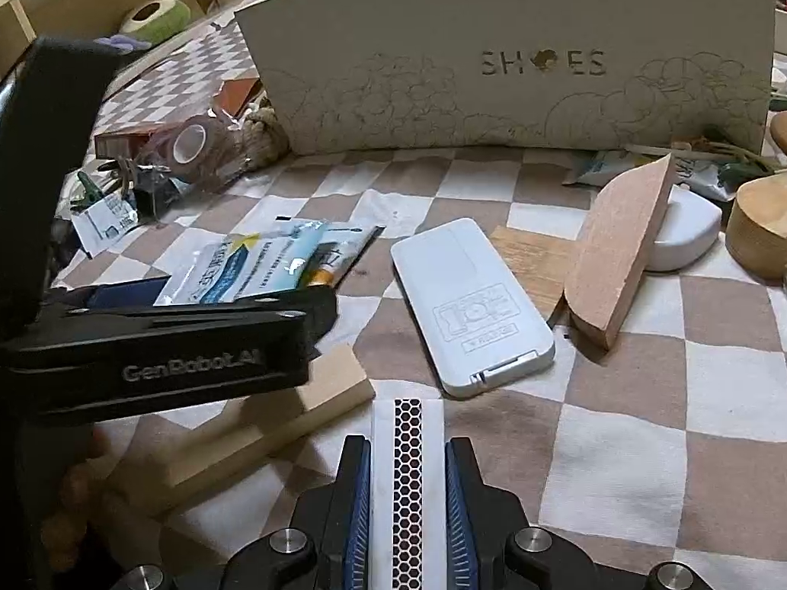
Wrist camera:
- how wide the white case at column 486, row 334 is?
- 38 millimeters
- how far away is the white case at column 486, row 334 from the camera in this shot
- 151 millimeters
